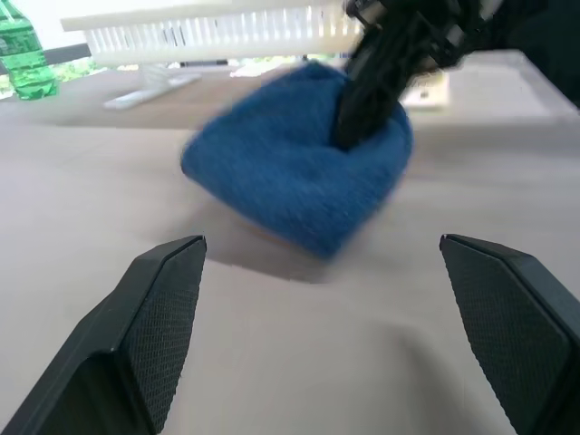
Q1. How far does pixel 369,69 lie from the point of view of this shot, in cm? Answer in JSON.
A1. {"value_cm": 15.7}

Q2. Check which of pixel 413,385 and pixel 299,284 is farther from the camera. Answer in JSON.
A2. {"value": "pixel 299,284"}

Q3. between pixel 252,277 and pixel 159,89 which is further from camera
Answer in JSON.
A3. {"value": "pixel 159,89"}

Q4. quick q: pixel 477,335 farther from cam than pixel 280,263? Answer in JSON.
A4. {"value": false}

